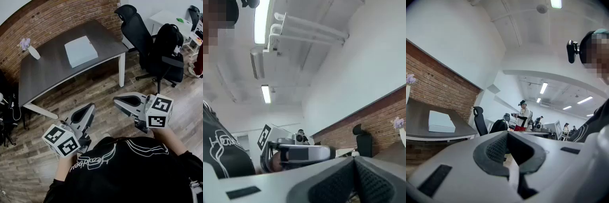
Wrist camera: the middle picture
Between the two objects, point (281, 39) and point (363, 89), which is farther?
point (281, 39)

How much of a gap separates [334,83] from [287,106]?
3.259 m

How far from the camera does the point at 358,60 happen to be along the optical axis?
1539 mm

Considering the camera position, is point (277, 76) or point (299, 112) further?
point (299, 112)

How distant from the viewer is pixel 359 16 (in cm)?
144.9

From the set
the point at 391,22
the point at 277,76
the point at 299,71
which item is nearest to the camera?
the point at 391,22

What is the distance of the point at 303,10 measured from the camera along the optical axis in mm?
1731

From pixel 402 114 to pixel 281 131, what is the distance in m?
1.428

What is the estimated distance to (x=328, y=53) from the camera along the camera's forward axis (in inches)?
102.36

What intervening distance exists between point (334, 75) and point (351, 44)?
32.30 inches

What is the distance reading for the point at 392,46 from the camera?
0.912m

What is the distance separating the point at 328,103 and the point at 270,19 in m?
2.166

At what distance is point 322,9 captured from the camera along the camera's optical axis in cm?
166.4

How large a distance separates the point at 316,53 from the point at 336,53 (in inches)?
26.05

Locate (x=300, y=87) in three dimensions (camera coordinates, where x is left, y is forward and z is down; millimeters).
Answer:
(141, 4183, -525)

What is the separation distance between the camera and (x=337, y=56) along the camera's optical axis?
2.176 metres

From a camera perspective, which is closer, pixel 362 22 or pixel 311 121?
pixel 362 22

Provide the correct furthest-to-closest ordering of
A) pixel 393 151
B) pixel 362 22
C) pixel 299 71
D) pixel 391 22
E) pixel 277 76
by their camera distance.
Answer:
1. pixel 299 71
2. pixel 277 76
3. pixel 362 22
4. pixel 391 22
5. pixel 393 151

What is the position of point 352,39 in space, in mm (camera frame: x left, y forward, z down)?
(-786, 1651, -1179)

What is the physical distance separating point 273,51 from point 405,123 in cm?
260.9

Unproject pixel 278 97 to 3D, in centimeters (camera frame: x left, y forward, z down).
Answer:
(108.5, 475.1, -14.5)

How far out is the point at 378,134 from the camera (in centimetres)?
134.4

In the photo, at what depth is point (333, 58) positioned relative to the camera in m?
2.356
